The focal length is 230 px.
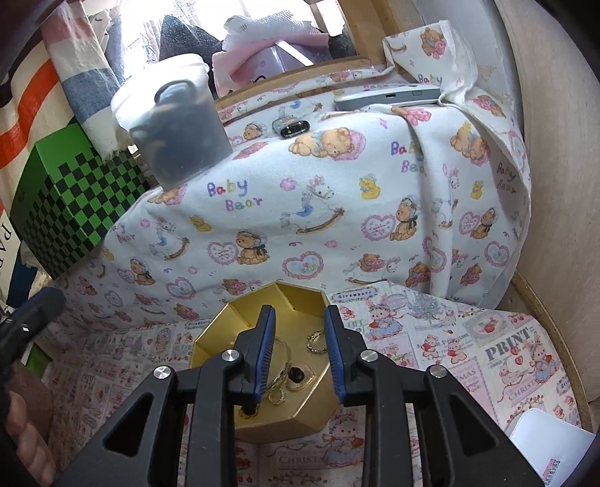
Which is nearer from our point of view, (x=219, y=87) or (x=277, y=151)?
(x=277, y=151)

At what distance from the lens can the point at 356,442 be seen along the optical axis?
10.7cm

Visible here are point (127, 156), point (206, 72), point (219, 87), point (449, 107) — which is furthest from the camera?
point (219, 87)

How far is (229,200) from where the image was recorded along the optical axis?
0.156 metres

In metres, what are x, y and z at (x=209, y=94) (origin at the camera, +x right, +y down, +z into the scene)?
(-0.078, -0.137, 0.154)

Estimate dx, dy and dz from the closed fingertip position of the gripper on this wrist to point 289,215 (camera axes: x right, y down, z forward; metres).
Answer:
(-0.009, -0.063, 0.036)

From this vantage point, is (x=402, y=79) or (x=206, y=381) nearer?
(x=206, y=381)

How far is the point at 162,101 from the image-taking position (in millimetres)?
123

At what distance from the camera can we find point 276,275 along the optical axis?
21.2 centimetres

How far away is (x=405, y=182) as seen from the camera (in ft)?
0.508

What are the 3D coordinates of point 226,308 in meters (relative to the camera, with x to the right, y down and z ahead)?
(-0.066, 0.050, 0.196)

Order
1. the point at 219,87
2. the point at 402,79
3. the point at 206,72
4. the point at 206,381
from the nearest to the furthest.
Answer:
the point at 206,381 < the point at 206,72 < the point at 402,79 < the point at 219,87

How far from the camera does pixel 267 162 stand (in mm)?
144

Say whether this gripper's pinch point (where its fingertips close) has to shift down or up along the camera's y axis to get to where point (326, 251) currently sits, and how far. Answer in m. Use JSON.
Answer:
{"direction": "up", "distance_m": 0.037}

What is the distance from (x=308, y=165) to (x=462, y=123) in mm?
121

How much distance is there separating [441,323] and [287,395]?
141 millimetres

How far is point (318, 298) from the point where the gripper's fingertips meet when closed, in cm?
4.5

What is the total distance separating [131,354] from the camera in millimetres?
228

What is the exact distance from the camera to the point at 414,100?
143 mm

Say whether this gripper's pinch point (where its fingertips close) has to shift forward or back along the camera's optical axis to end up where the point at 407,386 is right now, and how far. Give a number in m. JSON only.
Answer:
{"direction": "back", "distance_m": 0.066}

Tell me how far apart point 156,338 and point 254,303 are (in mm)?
163

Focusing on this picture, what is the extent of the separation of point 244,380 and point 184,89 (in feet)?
0.634

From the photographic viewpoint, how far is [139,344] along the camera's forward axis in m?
0.241

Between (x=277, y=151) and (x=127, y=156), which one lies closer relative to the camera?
(x=277, y=151)

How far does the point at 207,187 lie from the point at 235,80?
23.2cm

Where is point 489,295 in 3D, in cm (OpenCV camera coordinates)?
(23.5, 5.3, 21.1)

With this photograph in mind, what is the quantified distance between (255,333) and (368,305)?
5.27 inches
